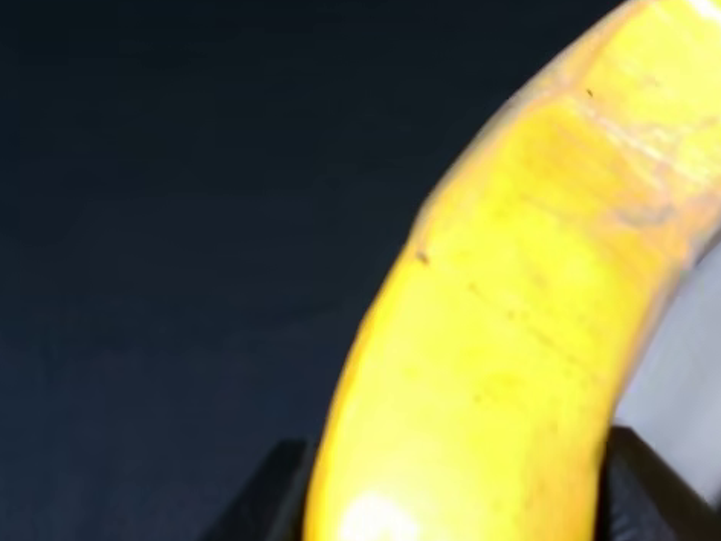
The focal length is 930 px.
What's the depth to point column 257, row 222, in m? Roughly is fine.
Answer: approximately 0.31 m
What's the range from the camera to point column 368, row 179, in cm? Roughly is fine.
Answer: approximately 32 cm
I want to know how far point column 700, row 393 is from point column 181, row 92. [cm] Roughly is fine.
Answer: approximately 19 cm
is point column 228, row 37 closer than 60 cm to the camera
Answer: yes
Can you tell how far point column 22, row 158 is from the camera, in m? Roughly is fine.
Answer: approximately 0.31 m
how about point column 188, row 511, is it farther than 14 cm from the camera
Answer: yes
